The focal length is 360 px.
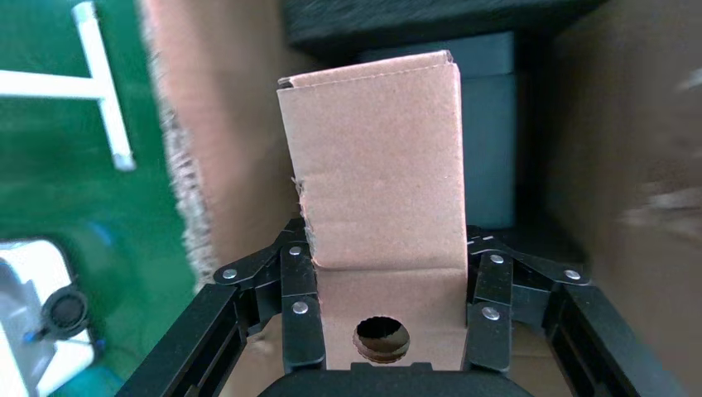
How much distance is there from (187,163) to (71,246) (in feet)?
5.335

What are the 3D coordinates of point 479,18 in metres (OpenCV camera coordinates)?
(0.109, -0.157, 0.305)

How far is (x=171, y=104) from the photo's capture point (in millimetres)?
213

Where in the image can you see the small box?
(377, 174)

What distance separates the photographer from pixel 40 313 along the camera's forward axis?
1.362 m

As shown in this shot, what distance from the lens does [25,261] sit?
1.360 m

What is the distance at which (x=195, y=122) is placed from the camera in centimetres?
23.5

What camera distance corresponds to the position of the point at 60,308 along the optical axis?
4.609 feet

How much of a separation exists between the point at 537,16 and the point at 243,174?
28.0cm

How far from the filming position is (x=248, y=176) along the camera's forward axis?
11.84 inches

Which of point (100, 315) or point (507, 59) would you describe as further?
point (100, 315)

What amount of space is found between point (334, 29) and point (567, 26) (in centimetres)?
21.6

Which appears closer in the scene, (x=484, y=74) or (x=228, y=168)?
(x=228, y=168)

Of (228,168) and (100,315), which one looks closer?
(228,168)

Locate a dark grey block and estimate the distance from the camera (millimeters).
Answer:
[490,141], 405 millimeters

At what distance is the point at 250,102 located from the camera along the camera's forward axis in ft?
0.983

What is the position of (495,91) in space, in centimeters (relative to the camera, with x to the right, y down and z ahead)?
(15.4, -12.0, 38.6)

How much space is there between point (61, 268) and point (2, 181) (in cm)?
41.0

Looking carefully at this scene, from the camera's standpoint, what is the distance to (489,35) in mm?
351
